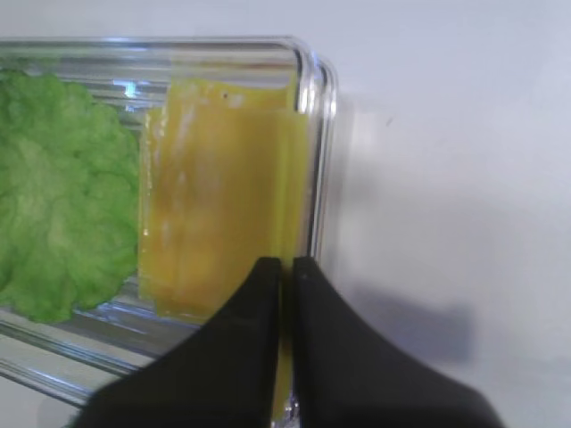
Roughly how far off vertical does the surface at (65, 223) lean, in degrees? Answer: 83°
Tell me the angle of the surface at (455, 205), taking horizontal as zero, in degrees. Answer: 0°
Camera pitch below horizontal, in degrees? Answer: 67°
